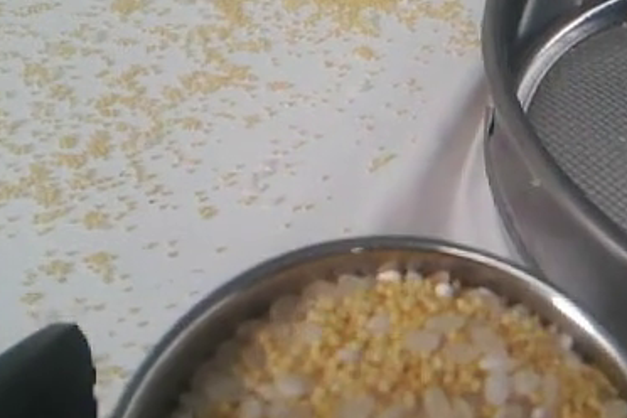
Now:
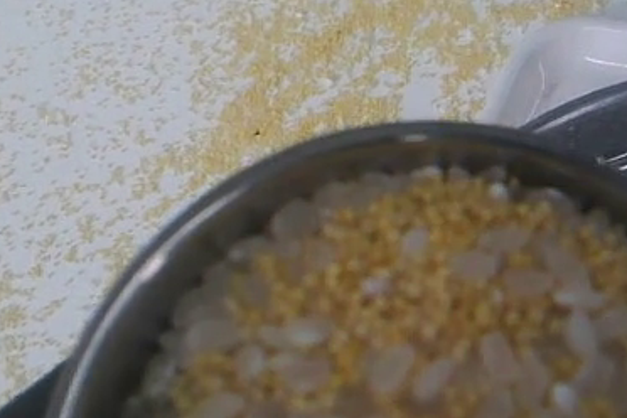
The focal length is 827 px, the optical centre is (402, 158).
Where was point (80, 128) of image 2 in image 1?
out of view
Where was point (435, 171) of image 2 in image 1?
moved
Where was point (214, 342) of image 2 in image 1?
moved
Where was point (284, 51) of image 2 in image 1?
out of view
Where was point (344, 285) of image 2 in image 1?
moved
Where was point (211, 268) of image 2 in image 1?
moved
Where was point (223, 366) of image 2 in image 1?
moved
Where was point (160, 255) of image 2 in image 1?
moved
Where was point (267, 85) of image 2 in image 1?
out of view
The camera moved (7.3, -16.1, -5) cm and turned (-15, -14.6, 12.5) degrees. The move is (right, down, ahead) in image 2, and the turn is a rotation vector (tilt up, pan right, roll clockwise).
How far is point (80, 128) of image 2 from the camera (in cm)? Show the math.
In image 1: out of view, so can't triangulate
Depth by eye ~ 37.5 cm
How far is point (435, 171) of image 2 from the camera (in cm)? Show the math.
In image 1: it moved, so can't triangulate
Depth by eye ~ 9.1 cm
